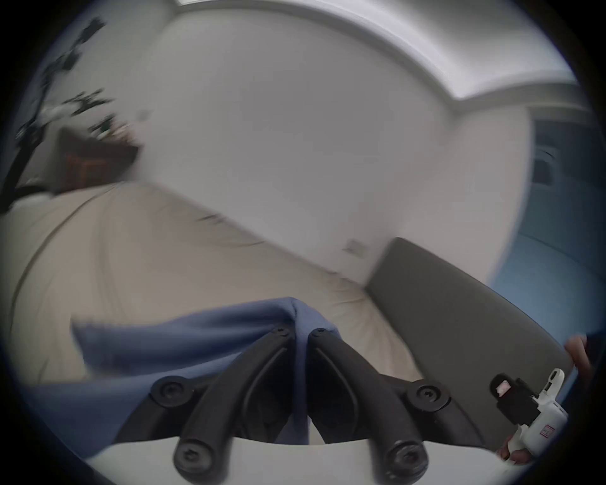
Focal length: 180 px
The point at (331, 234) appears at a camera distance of 1.3 metres.
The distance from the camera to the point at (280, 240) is 1.3 metres.
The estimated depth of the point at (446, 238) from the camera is 0.9 metres.
